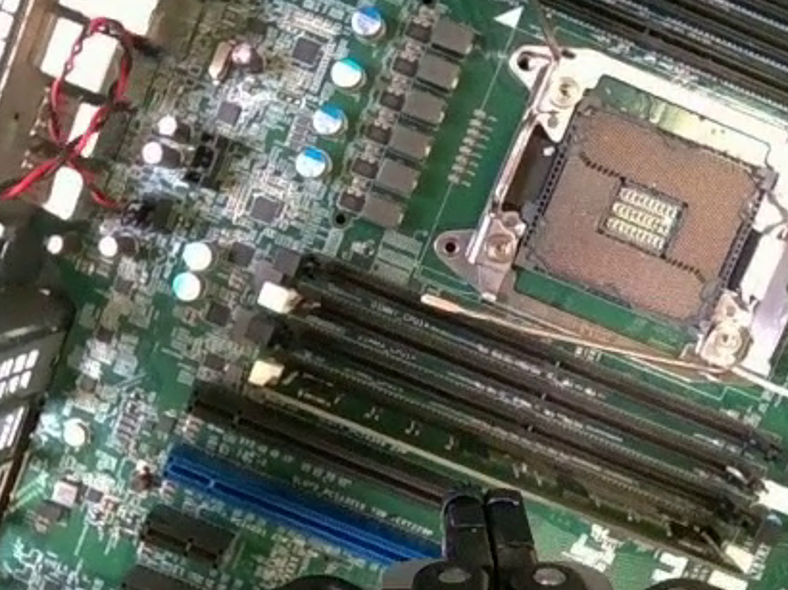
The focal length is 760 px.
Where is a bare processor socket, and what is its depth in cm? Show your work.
Pixel: (640, 214)
Edges: (592, 339), (696, 86)
Span in the image = sqrt((696 - 592)^2 + (339 - 86)^2) = 274 px
Real span ≈ 7.7 cm
Distance from the camera = focal length * real span / span in the image = 760 * 7.7 / 274 = 21.4 cm
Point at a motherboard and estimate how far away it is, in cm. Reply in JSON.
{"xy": [296, 72], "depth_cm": 21.4}
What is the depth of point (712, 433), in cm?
21.7
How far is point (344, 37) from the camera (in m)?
0.21
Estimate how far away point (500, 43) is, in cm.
21.2
